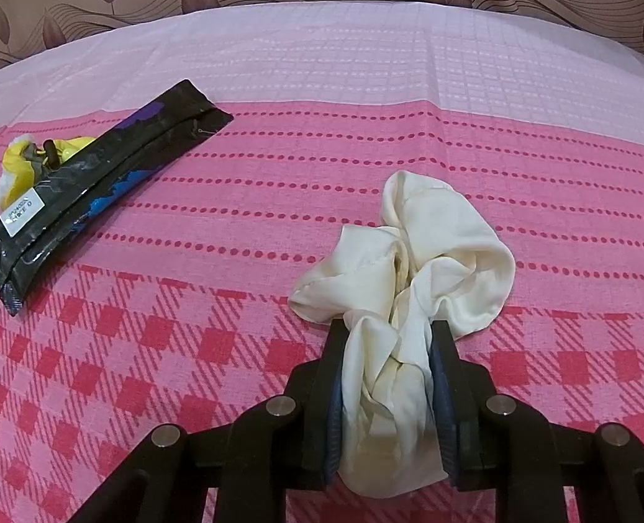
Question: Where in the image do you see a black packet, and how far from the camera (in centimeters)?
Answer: <99, 182>, 16.5 cm

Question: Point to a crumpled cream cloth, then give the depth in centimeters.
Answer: <428, 244>, 11.9 cm

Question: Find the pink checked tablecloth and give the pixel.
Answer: <639, 374>

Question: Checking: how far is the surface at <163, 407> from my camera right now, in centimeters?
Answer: 12.0

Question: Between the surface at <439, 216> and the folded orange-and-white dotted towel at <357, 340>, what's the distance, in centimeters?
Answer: Can't see any folded orange-and-white dotted towel

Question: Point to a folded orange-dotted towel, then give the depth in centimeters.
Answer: Not in this picture

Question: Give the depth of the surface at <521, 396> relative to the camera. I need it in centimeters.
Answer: 10.9

